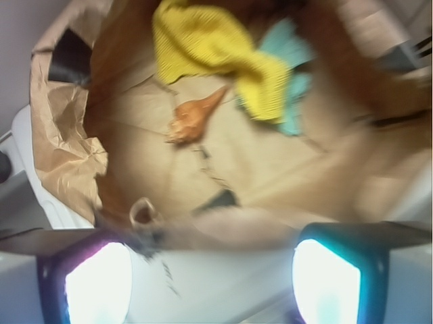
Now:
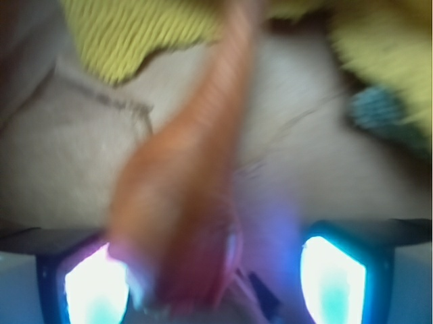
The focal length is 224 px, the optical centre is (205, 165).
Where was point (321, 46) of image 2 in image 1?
[234, 81]
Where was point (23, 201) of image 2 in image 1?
[130, 116]
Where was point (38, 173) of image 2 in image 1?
[137, 108]
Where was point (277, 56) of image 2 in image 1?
[219, 83]
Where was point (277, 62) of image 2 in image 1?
[219, 85]
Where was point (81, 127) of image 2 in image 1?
[155, 95]
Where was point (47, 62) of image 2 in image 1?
[146, 72]
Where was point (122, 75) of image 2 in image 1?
[171, 81]
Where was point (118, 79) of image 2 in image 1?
[169, 83]
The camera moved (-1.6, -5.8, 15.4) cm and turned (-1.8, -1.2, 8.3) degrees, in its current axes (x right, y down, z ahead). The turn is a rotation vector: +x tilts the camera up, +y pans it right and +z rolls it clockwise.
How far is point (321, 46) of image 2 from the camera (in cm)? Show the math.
Same point in image 1: (234, 81)
Lens distortion: too large to triangulate
Depth: about 6.9 cm
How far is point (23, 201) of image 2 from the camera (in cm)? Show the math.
Same point in image 1: (130, 116)
Lens distortion: too large to triangulate
Depth: about 7.2 cm
